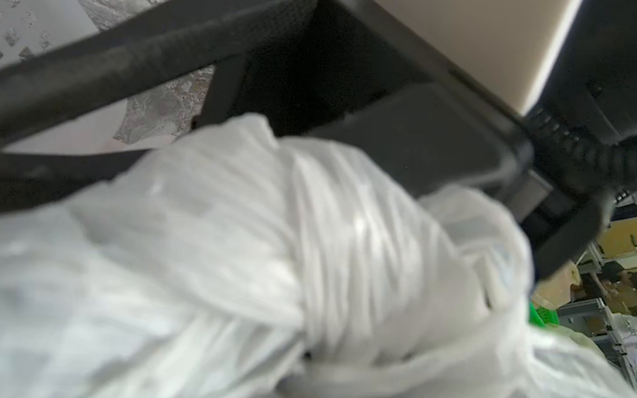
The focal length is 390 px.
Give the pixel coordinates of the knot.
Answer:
(338, 297)

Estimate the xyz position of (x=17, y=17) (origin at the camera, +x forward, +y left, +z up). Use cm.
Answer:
(17.0, 14.1, 8.0)

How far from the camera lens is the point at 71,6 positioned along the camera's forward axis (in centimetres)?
17.1

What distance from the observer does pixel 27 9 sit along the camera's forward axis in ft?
0.55

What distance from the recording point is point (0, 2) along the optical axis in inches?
6.58

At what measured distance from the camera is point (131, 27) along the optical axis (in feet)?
0.23

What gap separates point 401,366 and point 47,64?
74 millimetres

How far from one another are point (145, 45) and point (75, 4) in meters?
0.14

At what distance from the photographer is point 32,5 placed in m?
0.17

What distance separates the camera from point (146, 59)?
72mm

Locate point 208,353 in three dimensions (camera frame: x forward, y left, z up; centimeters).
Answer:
(5.8, 1.6, -2.0)

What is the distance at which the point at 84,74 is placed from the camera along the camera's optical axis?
6.6 centimetres

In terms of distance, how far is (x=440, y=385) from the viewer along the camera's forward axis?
0.214 ft
